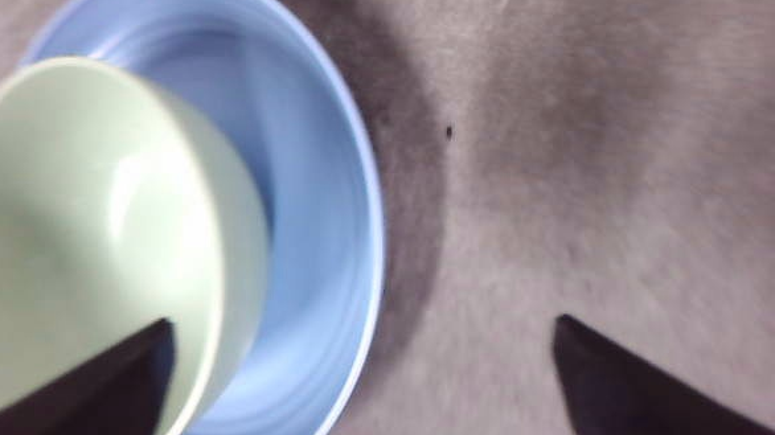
(1) Aligning with the blue plate at (188, 25). Lateral correction? Vertical correction in cm?
Solution: left: 6.9 centimeters, up: 4.8 centimeters
(2) What forward distance along the gripper's axis separates the fingertips from the blue plate at (188, 25) in cm?
Solution: 14.0 centimeters
